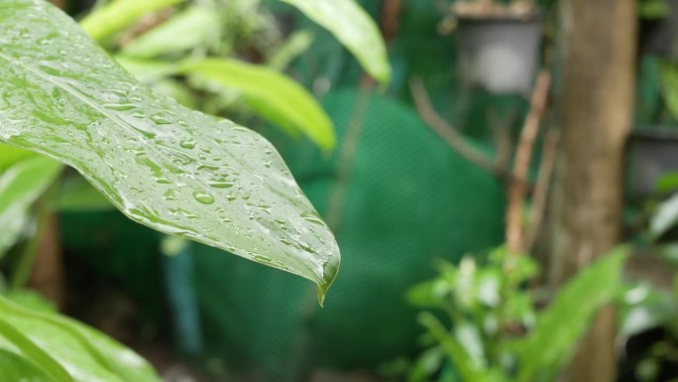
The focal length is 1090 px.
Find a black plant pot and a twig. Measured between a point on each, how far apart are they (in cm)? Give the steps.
Black plant pot: at (500, 53), depth ≈ 185.3 cm
Twig: at (524, 164), depth ≈ 175.2 cm
Gap across the image ≈ 19.2 cm
Depth gap = 185.3 − 175.2 = 10.1 cm
Total distance = √(gap across the image² + depth gap²) = √(19.2² + 10.1²) = 21.7 cm
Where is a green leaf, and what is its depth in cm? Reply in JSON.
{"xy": [271, 96], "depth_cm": 106.5}
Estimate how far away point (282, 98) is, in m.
1.064
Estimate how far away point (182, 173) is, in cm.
75.8
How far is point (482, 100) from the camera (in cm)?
198.9
